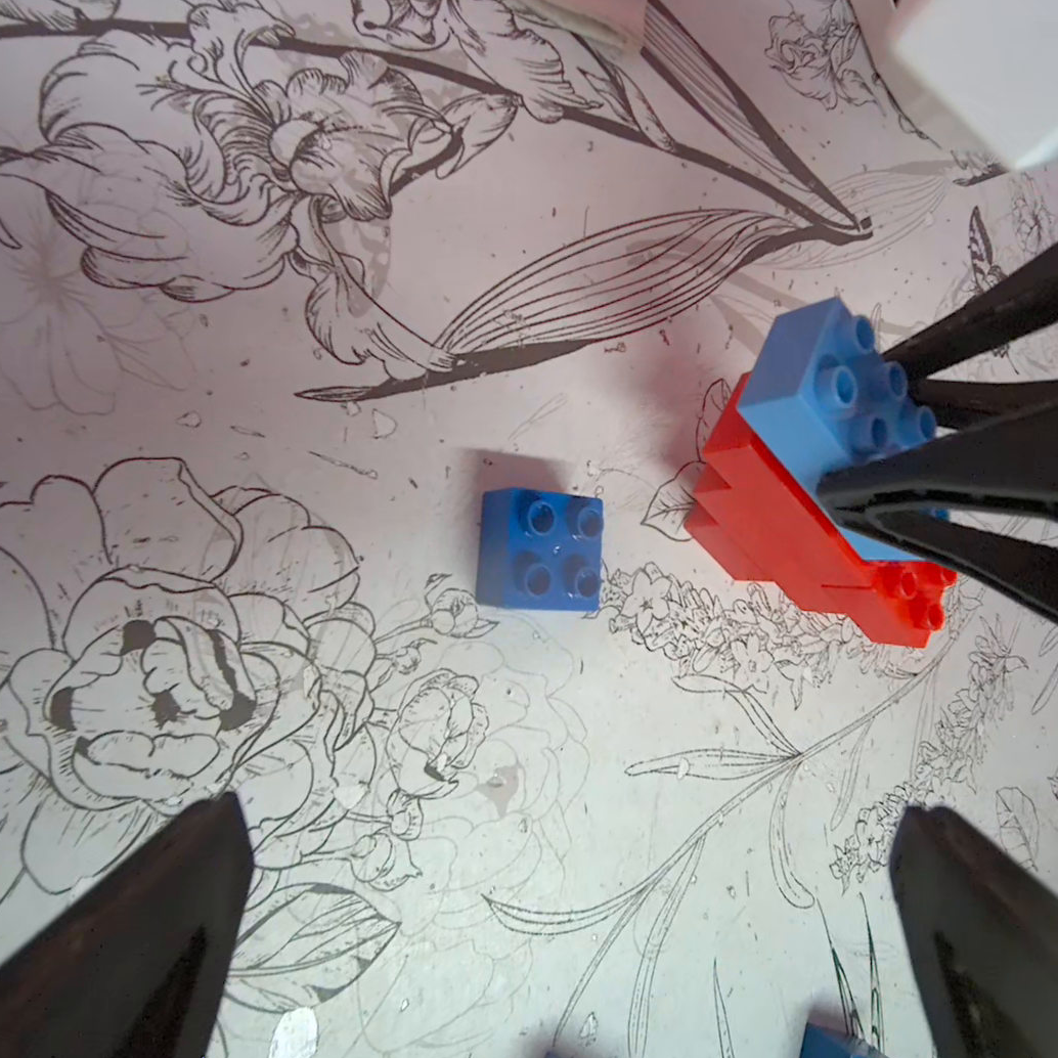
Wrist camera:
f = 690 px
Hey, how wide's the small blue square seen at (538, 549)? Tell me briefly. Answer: Maybe 3.6 cm.
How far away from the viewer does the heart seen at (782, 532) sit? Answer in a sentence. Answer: The heart seen at (782, 532) sits about 21.4 cm away.
